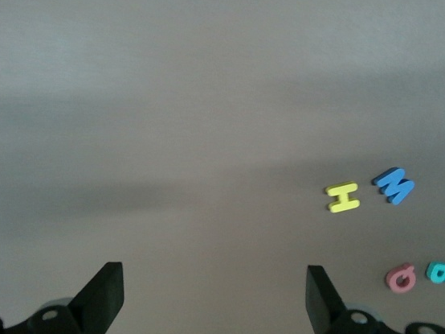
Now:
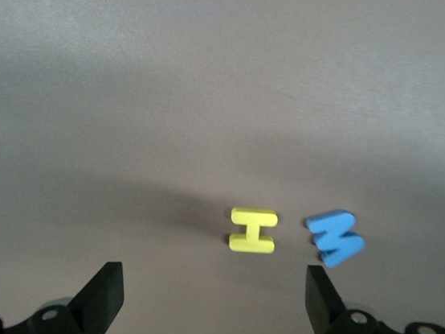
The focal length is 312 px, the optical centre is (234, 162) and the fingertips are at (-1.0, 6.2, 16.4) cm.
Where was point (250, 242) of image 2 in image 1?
[343, 204]
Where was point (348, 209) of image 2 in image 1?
[398, 166]
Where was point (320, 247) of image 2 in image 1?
[387, 194]
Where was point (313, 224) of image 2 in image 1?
[379, 182]
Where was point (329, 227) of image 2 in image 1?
[389, 180]
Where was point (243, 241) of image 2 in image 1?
[338, 205]
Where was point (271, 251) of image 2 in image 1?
[358, 205]
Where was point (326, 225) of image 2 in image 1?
[387, 180]
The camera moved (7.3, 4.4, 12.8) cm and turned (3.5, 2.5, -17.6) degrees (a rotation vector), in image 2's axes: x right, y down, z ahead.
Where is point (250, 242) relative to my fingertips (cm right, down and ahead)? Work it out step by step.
Match in image 1: (343, 204)
Lens distortion: small
Without the rotation = (343, 204) rotated by (-3.5, -2.5, 17.6) degrees = (309, 252)
Shift in x = 309 - 250 = 59 px
Pixels from centre = 309 - 234 = 75 px
Depth = (focal length * move right - pixels from centre * move ahead) / shift = (312 * 7.3 - 75 * 12.8) / 59 = (2277.6 - 960) / 59 = 1317.6 / 59 = 22.3 cm
Right of the camera = (x - centre x) * depth / focal length = (250 - 234) * 22.3 / 312 = 1.1 cm
Down from the camera = (y - centre y) * depth / focal length = (242 - 162) * 22.3 / 312 = 5.7 cm
Offset = (right, down, depth) - fingertips = (1.1, 5.7, 22.3) - (-1.0, 6.2, 16.4) = (2.1, -0.5, 5.9) cm
Would the fingertips close on that exact spot? no
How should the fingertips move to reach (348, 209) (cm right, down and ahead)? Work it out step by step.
Match in image 1: (398, 166)
Lens distortion: small
Without the rotation = (398, 166) rotated by (-3.5, -2.5, 17.6) degrees = (371, 231)
Shift in x = 371 - 348 = 23 px
Pixels from centre = 371 - 234 = 137 px
Depth = (focal length * move right - pixels from centre * move ahead) / shift = (312 * 7.3 - 137 * 12.8) / 23 = (2277.6 - 1753.6) / 23 = 524 / 23 = 22.8 cm
Right of the camera = (x - centre x) * depth / focal length = (348 - 234) * 22.8 / 312 = 8.3 cm
Down from the camera = (y - centre y) * depth / focal length = (209 - 162) * 22.8 / 312 = 3.4 cm
Offset = (right, down, depth) - fingertips = (8.3, 3.4, 22.8) - (-1.0, 6.2, 16.4) = (9.3, -2.8, 6.4) cm
Would the fingertips close on that exact spot? no
